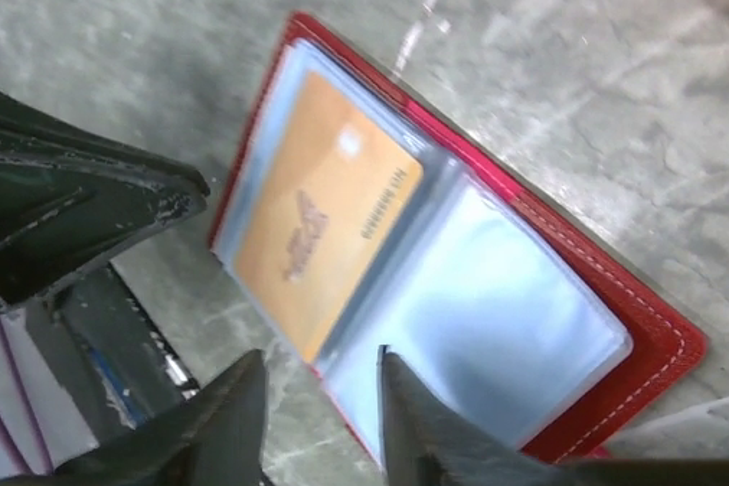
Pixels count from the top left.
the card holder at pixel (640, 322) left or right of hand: right
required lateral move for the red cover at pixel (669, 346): right
